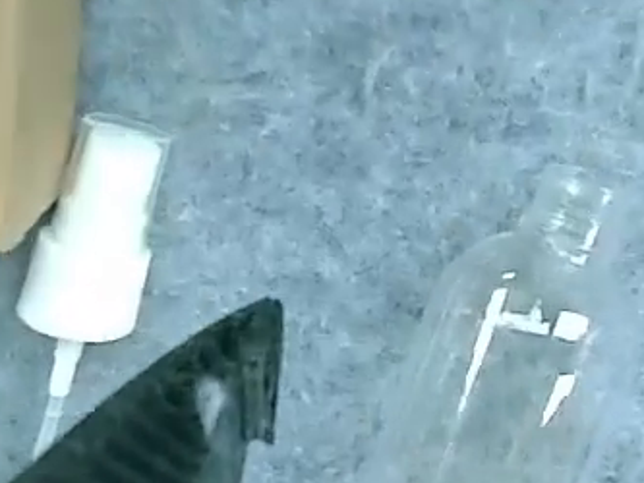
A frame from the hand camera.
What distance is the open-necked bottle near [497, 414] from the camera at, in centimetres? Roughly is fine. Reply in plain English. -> The camera is separated from the open-necked bottle near [497, 414] by 19 cm.
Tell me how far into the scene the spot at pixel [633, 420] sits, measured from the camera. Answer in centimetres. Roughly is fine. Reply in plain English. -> Seen from the camera, the spot at pixel [633, 420] lies at a depth of 19 cm.
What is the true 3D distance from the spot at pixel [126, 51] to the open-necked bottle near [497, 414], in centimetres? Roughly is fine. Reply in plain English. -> The distance of the spot at pixel [126, 51] from the open-necked bottle near [497, 414] is about 11 cm.
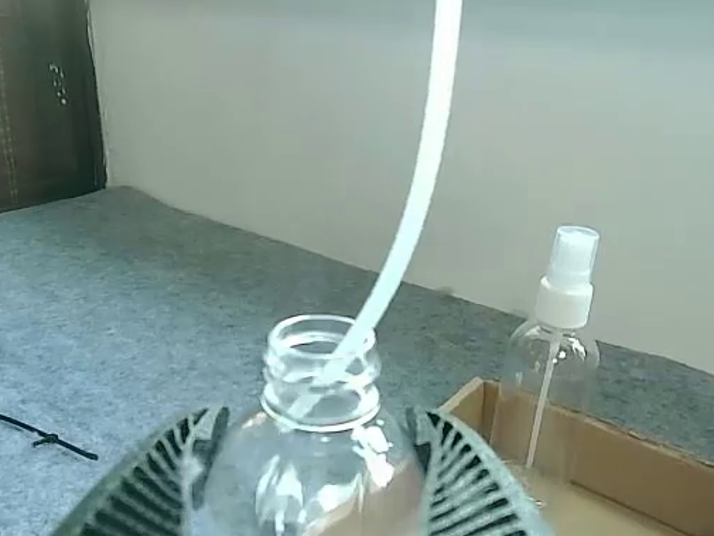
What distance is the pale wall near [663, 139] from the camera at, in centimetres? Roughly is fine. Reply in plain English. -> The camera is separated from the pale wall near [663, 139] by 41 cm.
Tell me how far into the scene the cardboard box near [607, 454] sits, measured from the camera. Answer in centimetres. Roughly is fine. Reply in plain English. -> Seen from the camera, the cardboard box near [607, 454] lies at a depth of 31 cm.
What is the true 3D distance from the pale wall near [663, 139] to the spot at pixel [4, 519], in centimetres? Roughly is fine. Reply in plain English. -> The distance of the pale wall near [663, 139] from the spot at pixel [4, 519] is about 43 cm.
